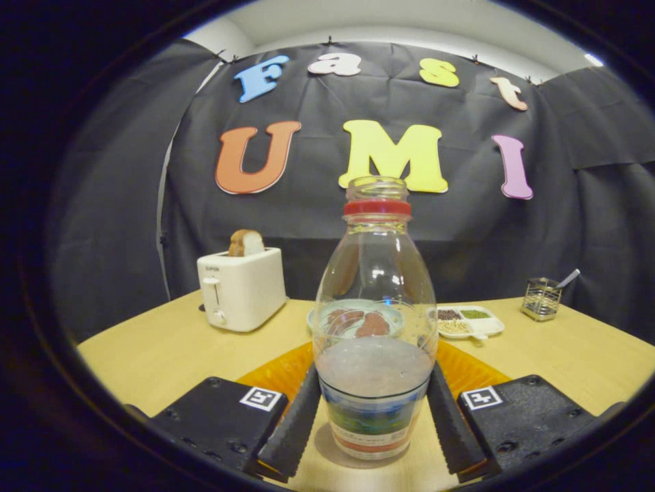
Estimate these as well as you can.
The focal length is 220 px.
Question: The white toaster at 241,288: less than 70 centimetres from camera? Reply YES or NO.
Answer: YES

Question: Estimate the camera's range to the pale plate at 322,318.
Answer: 9.1 centimetres

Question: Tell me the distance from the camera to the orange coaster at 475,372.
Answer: 6.9 centimetres

